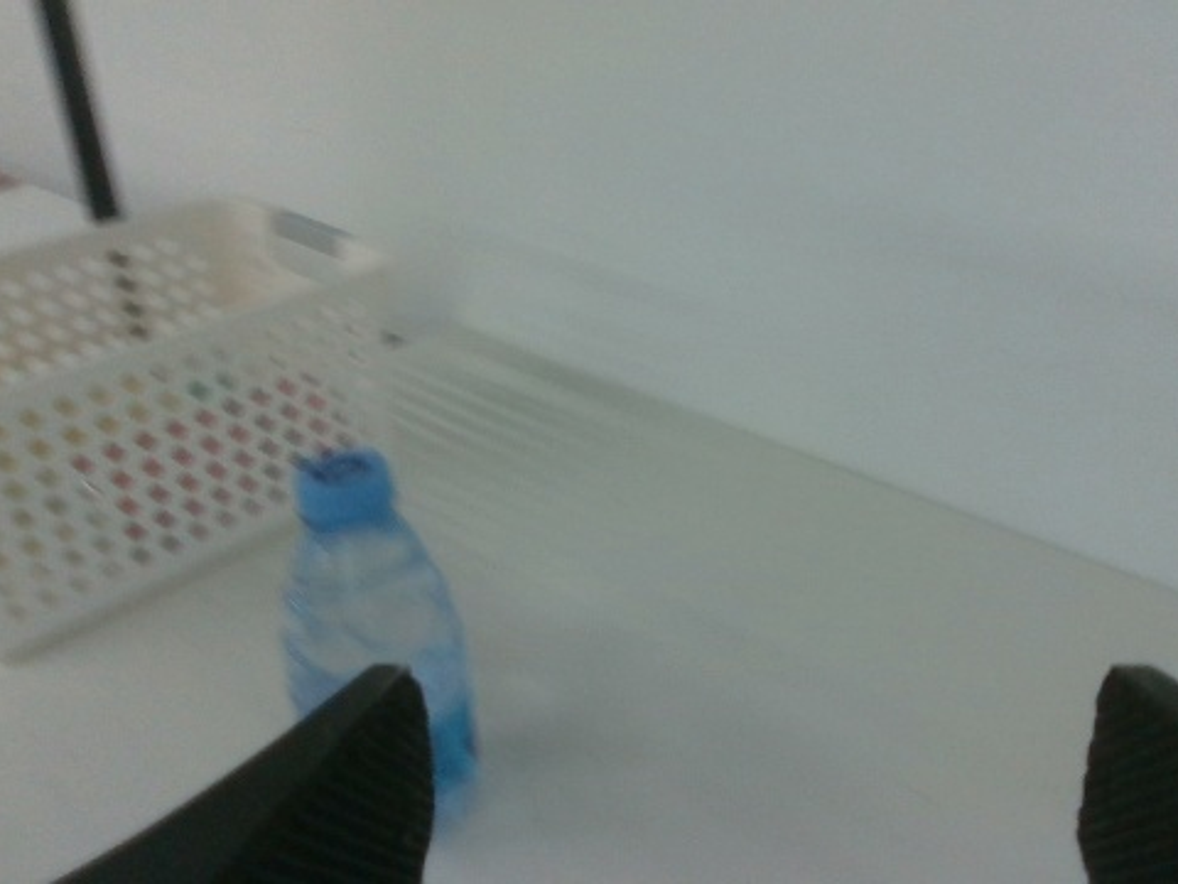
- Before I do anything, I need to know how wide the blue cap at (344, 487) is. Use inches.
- I'd say 1.2 inches.
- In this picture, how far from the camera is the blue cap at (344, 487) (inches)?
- Roughly 14.9 inches.
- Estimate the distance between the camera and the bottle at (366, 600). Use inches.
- Close to 15.8 inches.
